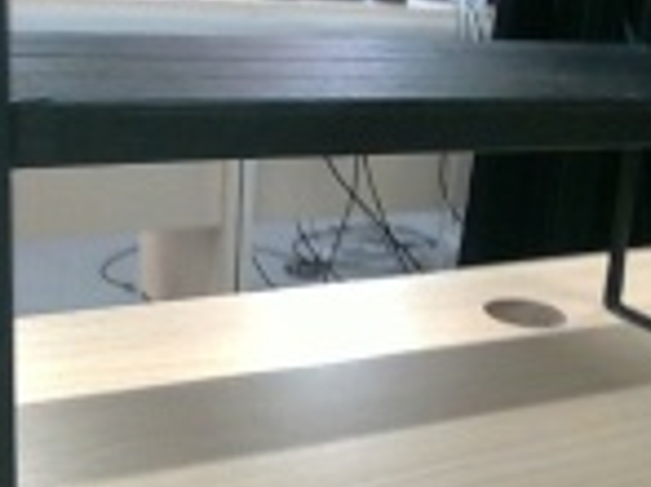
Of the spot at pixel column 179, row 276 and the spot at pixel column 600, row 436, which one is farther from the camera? the spot at pixel column 179, row 276
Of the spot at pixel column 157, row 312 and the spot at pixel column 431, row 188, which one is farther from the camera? the spot at pixel column 431, row 188
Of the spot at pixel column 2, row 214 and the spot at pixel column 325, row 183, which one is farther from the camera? the spot at pixel column 325, row 183
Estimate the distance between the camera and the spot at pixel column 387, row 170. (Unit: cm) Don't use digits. one hundred seventy centimetres
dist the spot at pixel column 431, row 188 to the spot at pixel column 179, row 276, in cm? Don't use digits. forty-eight centimetres
